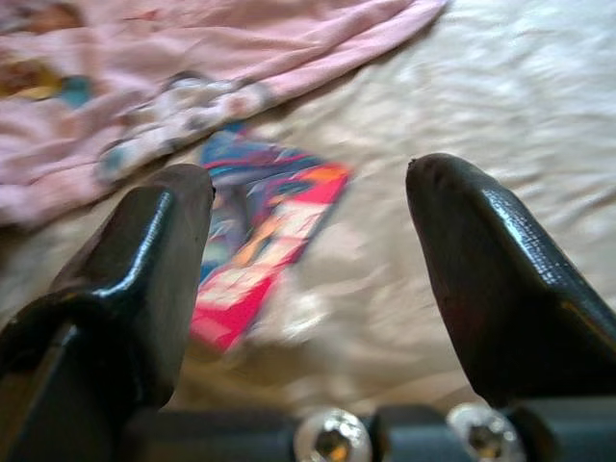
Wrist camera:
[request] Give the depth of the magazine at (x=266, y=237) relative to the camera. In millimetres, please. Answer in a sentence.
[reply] The camera is separated from the magazine at (x=266, y=237) by 339 mm.
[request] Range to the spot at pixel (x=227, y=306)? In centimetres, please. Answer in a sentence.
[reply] The distance from the camera to the spot at pixel (x=227, y=306) is 29.8 cm.
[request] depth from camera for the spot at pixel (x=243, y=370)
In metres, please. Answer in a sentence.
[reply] The spot at pixel (x=243, y=370) has a depth from the camera of 0.302 m.
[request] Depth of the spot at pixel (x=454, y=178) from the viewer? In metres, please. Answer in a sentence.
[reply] The distance from the camera to the spot at pixel (x=454, y=178) is 0.076 m.
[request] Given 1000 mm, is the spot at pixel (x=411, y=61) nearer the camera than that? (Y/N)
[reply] Y
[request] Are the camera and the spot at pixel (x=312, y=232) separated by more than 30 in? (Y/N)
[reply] N
